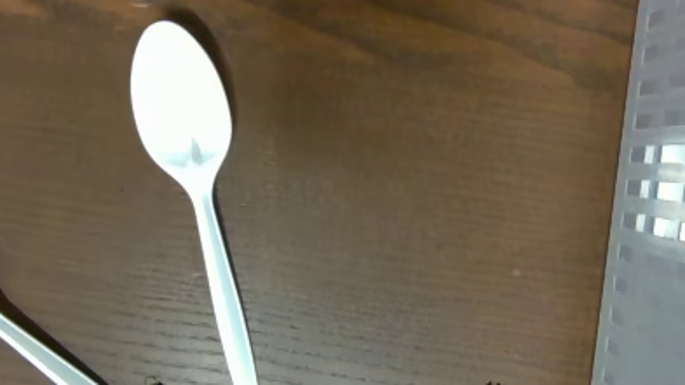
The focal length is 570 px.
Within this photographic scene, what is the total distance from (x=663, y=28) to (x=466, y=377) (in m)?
0.16

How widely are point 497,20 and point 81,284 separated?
0.683 ft

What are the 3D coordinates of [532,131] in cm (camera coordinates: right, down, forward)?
(8.1, -2.6, 24.6)

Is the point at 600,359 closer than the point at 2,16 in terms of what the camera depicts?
No

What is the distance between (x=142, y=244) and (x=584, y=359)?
20.2cm

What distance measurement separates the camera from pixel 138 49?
22.6 cm

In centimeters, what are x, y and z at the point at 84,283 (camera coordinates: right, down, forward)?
(-11.0, 3.9, 23.5)

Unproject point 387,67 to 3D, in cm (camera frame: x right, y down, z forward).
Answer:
(1.9, -5.2, 23.9)

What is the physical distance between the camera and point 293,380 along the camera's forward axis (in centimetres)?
24.5

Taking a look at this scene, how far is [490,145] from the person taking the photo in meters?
0.24

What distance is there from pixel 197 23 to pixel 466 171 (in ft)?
0.42

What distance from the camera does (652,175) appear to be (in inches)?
8.61

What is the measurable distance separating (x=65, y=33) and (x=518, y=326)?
0.23 meters

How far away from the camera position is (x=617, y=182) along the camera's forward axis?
0.25 metres

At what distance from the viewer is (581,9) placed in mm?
245

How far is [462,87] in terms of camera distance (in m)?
0.24

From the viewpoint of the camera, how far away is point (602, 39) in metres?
0.25

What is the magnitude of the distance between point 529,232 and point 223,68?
5.81 inches

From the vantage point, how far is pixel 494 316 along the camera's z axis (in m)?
0.25
